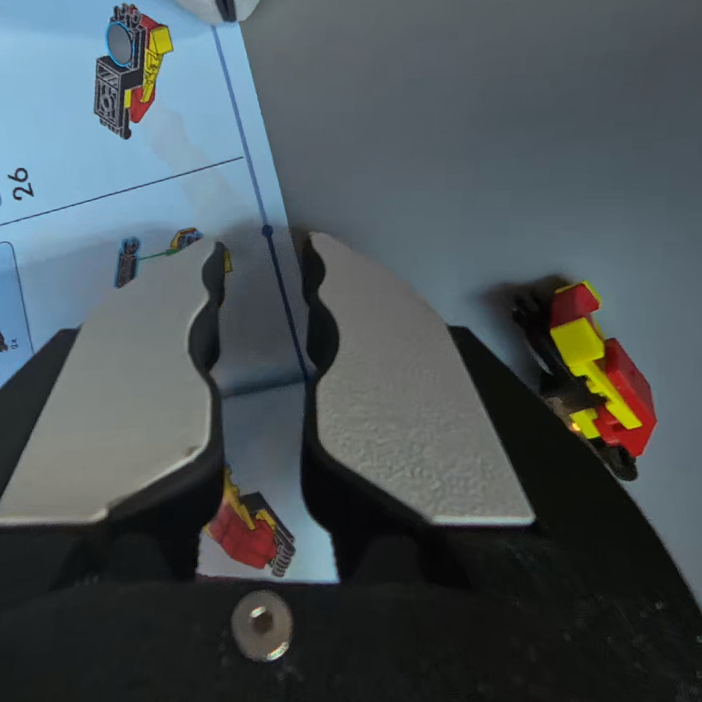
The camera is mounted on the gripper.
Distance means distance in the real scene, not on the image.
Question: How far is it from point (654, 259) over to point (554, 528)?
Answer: 11.0 centimeters

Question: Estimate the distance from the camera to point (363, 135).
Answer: 13.7 centimeters

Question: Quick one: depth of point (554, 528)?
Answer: 7.1 centimeters

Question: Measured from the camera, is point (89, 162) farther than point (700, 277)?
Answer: No

